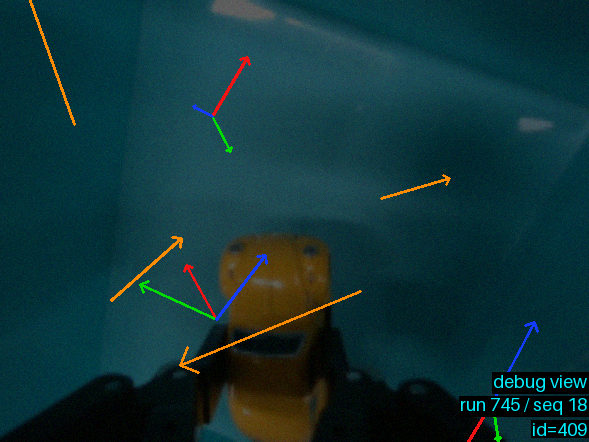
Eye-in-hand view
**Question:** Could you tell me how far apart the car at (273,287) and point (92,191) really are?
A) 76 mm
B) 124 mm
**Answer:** B

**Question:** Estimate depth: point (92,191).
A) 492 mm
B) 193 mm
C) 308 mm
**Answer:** B

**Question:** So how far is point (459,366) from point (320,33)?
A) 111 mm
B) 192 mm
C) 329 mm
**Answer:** B

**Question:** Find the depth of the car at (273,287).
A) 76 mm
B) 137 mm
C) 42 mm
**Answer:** B

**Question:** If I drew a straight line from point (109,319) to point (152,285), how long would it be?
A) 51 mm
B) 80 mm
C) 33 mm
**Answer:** A

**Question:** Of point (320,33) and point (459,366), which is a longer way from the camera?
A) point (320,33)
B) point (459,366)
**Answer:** B

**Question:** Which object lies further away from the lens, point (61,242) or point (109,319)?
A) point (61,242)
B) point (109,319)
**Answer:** B

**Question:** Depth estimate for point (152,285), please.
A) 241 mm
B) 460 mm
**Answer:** A

